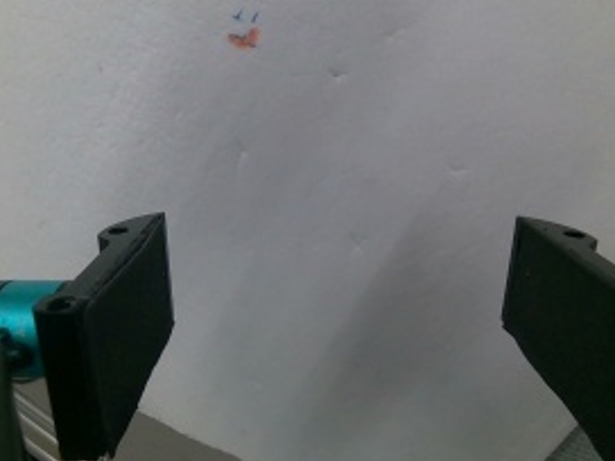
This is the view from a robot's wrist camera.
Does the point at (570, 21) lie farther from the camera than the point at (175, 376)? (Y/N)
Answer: N.
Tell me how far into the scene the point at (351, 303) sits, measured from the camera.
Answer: Approx. 16 centimeters.
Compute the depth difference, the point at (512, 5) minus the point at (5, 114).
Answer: Approx. -3 centimeters.
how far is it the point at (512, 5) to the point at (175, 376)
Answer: Approx. 16 centimeters.
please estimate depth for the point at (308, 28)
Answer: Approx. 15 centimeters.
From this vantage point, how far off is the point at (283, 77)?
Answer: Approx. 15 centimeters.
